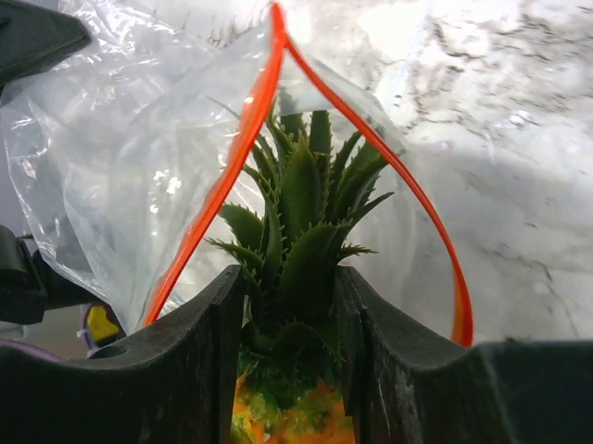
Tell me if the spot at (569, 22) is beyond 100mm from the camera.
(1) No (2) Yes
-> 2
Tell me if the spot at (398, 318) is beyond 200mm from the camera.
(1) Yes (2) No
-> 2
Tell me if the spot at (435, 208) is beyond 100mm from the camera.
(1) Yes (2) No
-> 1
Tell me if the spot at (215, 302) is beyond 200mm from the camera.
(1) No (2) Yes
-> 1
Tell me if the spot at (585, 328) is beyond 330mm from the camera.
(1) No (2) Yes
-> 1
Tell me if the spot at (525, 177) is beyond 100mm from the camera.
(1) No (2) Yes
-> 2
